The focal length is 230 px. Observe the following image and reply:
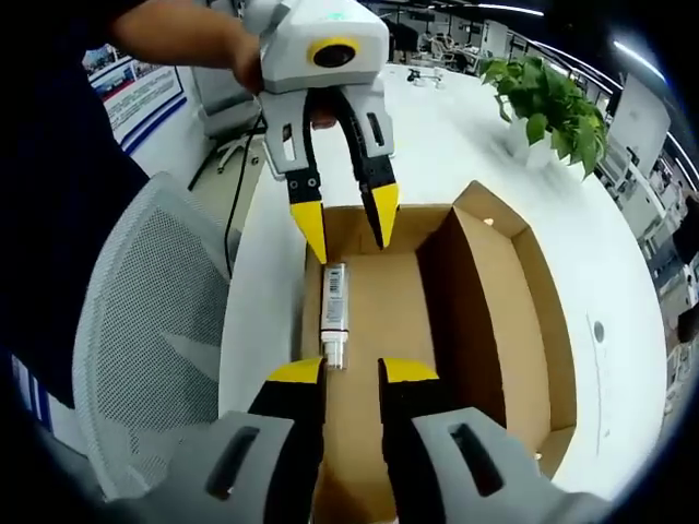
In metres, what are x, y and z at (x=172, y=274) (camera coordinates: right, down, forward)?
(-0.228, 0.021, 0.228)

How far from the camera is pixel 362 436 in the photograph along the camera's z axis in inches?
7.23

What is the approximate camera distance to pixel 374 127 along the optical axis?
0.147 metres

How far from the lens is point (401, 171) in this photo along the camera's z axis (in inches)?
15.79

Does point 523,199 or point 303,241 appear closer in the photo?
point 303,241

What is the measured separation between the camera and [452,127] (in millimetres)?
521

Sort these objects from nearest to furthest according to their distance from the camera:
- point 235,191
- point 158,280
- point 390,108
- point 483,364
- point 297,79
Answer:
point 297,79 < point 483,364 < point 158,280 < point 390,108 < point 235,191

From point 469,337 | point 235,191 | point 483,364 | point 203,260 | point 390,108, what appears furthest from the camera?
point 235,191

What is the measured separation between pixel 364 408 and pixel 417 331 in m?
0.105

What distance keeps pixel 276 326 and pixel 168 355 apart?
0.485 ft

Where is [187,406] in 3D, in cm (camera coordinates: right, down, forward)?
(-19.9, 18.1, 18.2)

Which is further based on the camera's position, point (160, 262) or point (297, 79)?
point (160, 262)

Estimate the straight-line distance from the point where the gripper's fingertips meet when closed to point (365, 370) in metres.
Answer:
0.116

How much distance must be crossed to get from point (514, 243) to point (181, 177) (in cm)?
214.4

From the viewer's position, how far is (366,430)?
0.187m

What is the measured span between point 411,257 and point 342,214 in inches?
4.57

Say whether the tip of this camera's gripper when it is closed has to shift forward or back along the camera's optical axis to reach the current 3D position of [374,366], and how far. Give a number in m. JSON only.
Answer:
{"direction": "forward", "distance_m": 0.098}

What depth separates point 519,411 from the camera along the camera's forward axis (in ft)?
0.414

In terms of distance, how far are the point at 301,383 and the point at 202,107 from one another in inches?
91.67

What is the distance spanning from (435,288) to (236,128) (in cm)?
203.5

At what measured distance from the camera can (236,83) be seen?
4.367 ft

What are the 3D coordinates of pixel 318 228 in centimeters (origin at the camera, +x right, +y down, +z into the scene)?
(-2.2, -2.0, 15.3)

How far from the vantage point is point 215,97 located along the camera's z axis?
137.4 cm

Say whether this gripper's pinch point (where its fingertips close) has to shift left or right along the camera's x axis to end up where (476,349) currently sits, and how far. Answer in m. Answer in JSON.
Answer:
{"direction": "right", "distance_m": 0.101}

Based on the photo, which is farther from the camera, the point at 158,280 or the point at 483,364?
the point at 158,280

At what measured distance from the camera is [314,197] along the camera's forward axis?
14.6 centimetres

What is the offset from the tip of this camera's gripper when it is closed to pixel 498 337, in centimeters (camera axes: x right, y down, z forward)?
(11.3, 1.2, 2.8)
